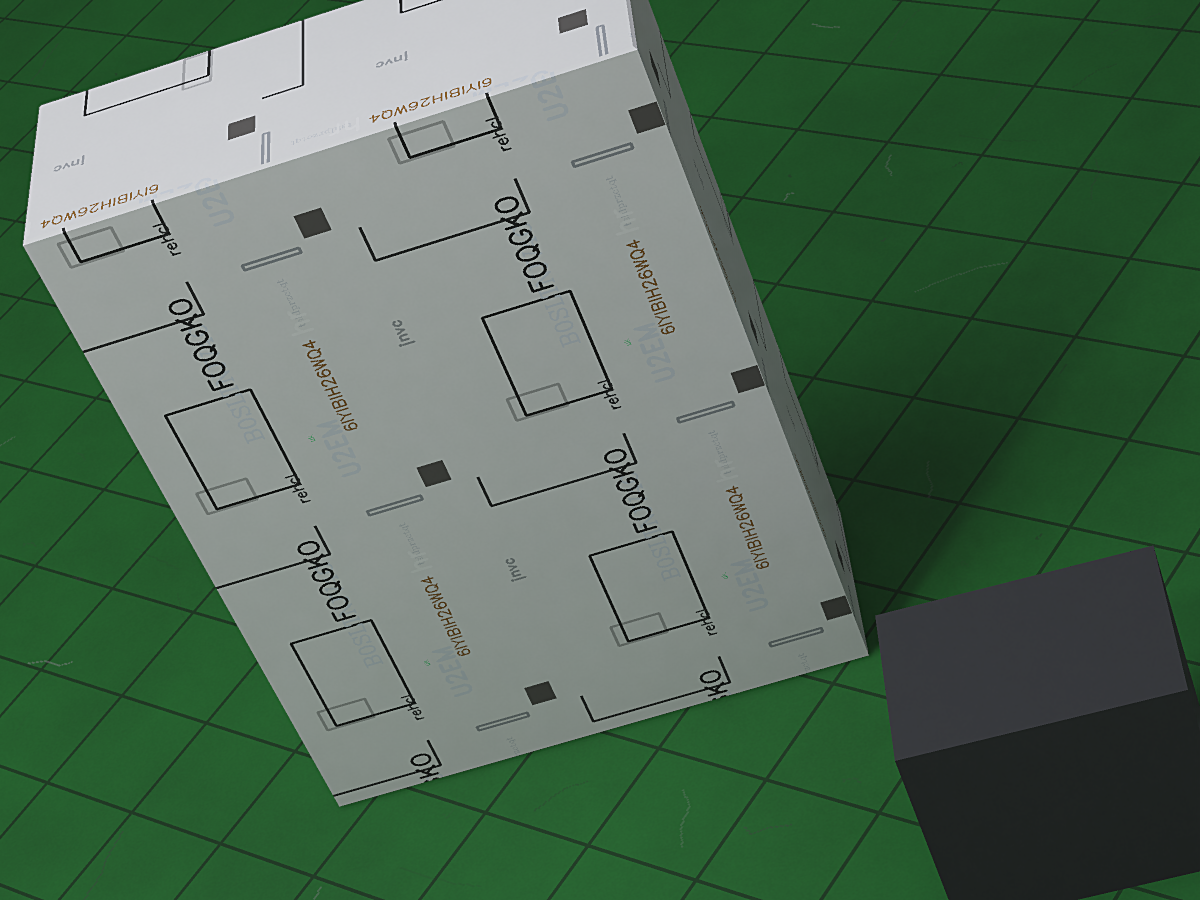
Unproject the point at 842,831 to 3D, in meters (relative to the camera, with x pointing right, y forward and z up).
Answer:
(0.063, 0.809, -0.099)

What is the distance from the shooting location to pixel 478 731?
859 millimetres

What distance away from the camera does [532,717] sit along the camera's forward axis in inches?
33.75

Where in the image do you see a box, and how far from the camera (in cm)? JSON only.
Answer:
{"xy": [449, 375], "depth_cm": 77.9}

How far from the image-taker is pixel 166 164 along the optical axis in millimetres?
749

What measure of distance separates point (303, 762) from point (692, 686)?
12.0cm

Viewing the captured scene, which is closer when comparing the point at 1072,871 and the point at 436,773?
the point at 1072,871

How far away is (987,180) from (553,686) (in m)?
0.25

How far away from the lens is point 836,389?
3.080ft

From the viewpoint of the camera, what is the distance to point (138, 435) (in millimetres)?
784

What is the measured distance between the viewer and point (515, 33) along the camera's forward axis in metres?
0.74

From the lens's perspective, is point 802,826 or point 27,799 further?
point 27,799

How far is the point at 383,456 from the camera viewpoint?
31.26 inches

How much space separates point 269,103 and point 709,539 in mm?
166

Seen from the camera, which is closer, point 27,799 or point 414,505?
point 414,505

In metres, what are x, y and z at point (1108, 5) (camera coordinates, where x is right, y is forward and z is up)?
(0.169, 1.039, 0.148)

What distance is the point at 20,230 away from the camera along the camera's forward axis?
45.42 inches

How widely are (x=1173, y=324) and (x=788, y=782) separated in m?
0.19
